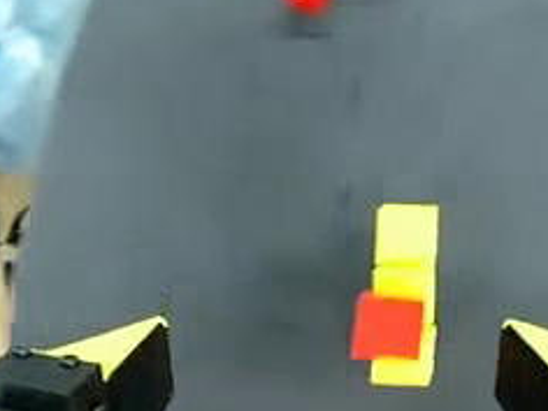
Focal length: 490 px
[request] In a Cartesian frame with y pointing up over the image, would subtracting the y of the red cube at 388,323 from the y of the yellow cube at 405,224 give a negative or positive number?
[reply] Positive.
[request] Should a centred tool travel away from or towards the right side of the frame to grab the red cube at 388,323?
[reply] Towards.
